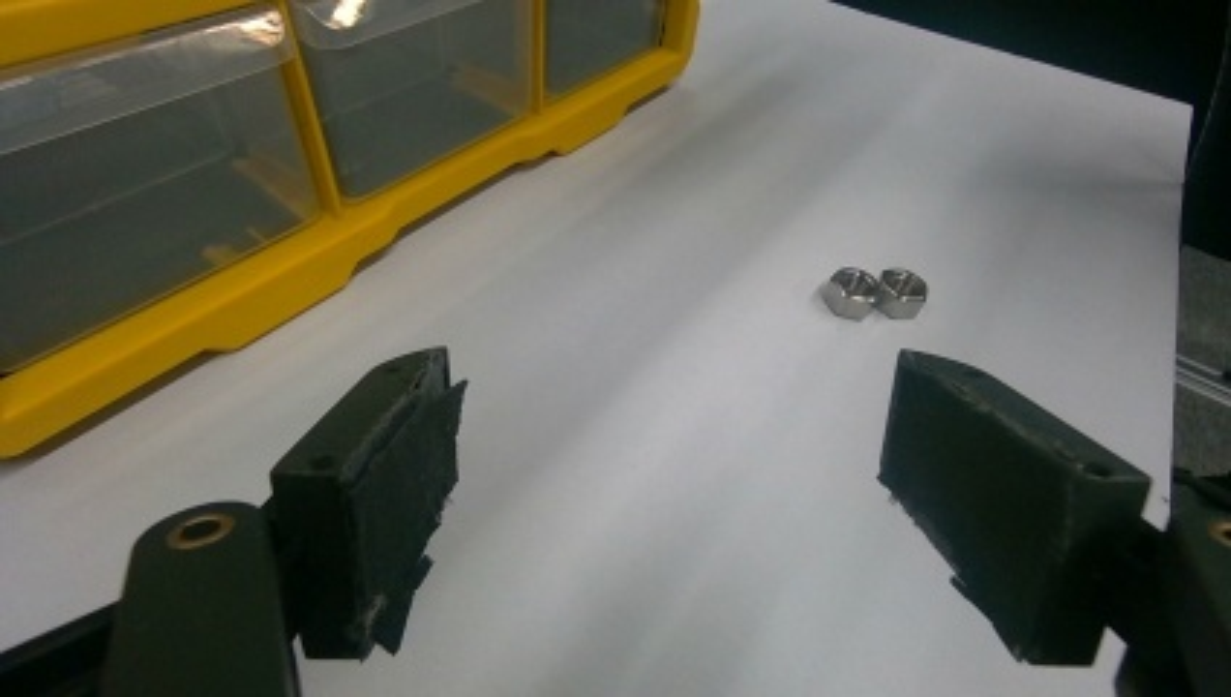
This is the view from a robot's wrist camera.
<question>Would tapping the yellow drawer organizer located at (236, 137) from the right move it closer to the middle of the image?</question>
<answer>no</answer>
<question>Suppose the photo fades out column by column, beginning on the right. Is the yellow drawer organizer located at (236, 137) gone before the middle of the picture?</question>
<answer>no</answer>
